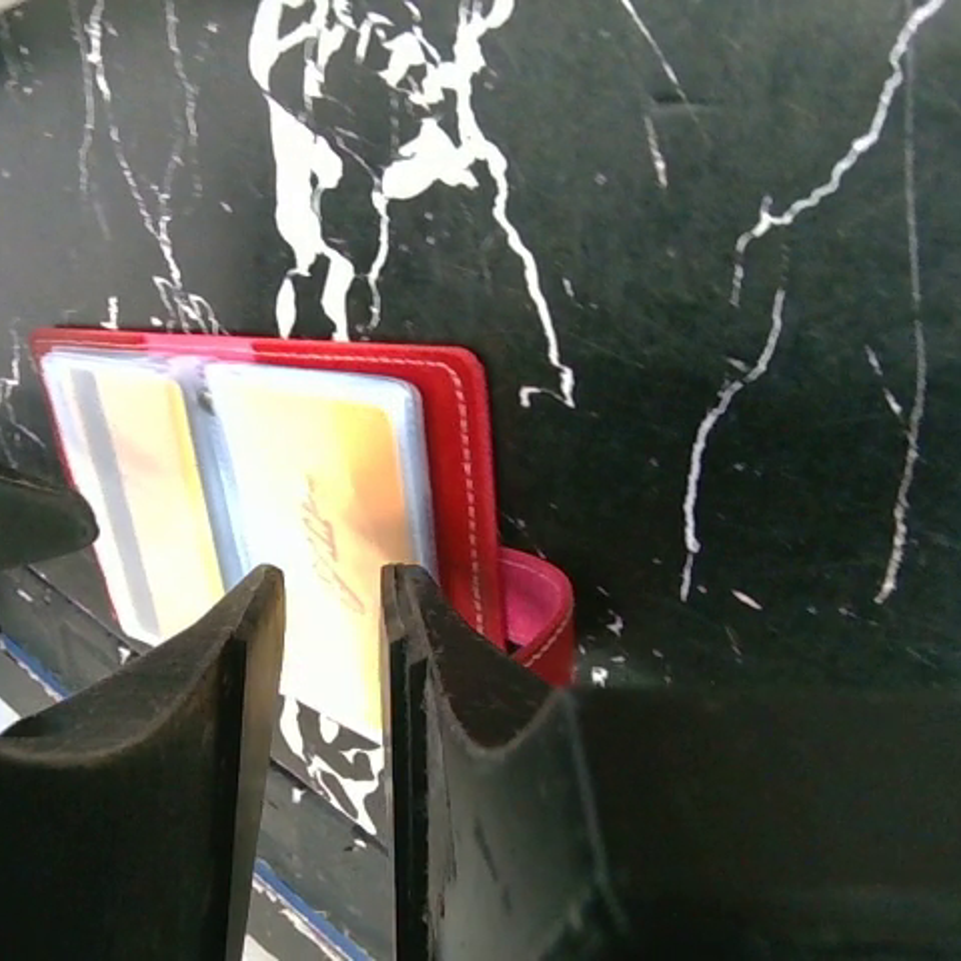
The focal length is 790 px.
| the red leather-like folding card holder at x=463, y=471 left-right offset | 25 mm right |
